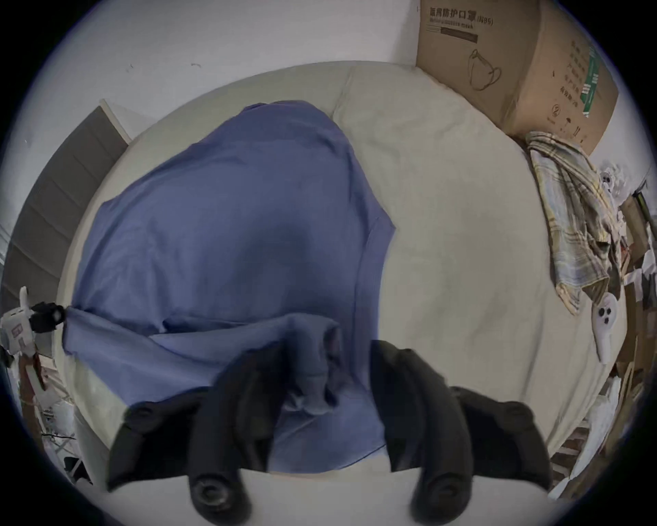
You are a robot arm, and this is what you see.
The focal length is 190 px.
**Question:** Quick one: the surface at x=416, y=250 nearer the lens than the surface at x=191, y=317?
**Answer:** yes

**Question:** Need depth of the surface at x=202, y=350 from the camera.
**Answer:** 167 mm

**Question:** Please give distance of the surface at x=173, y=347 from the surface at x=386, y=195.
**Answer:** 290 mm

**Question:** Give me the range from the camera to the surface at x=435, y=211.
**Answer:** 166 mm

**Question:** Would the surface at x=245, y=251 be more than 80 mm from the camera in this shot?
**Answer:** yes

**Question:** Now find how far the surface at x=416, y=250 is from the surface at x=435, y=211.
**Answer:** 51 mm

**Question:** What is the distance between the camera and the surface at x=173, y=347?
**Answer:** 168 mm

**Question:** distance from the surface at x=245, y=251 to the surface at x=191, y=317?
**Answer:** 111 mm

